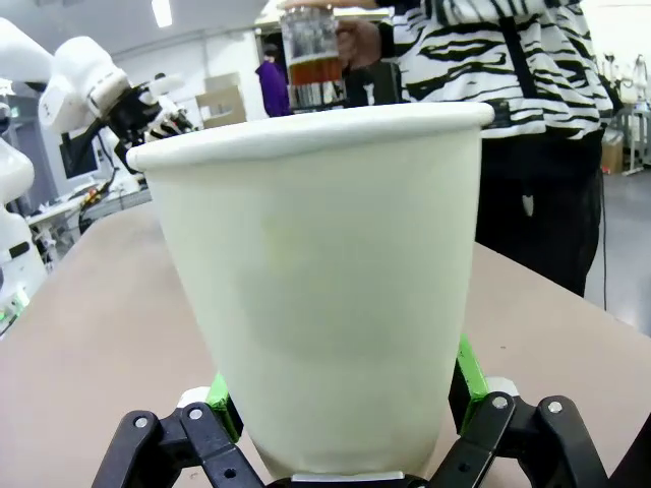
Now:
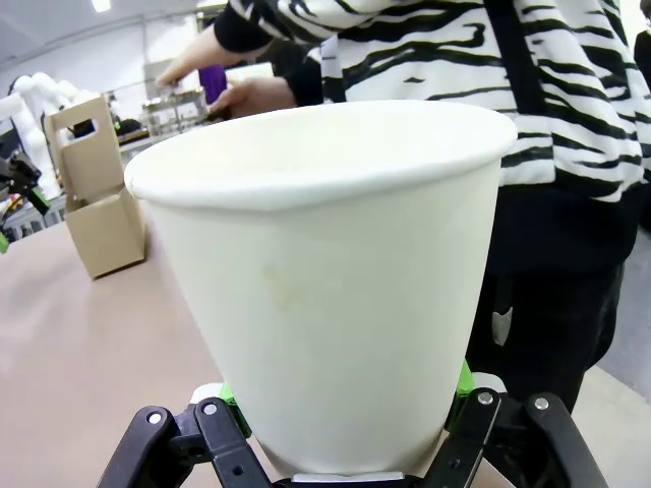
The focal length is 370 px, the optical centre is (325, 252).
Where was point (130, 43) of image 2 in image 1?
[191, 57]
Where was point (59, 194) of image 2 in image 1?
[139, 189]
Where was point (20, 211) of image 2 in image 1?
[99, 204]
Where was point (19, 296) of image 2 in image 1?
[157, 232]
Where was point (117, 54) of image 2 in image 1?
[179, 67]
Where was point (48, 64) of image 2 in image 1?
hidden
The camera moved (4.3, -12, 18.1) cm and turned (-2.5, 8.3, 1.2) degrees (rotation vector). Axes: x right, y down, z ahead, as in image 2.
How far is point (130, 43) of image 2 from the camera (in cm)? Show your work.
Same point in image 1: (191, 57)
Lens distortion: too large to triangulate
Depth: about 467.0 cm
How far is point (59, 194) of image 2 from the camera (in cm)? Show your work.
Same point in image 1: (139, 189)
Lens distortion: too large to triangulate
Depth: about 175.0 cm
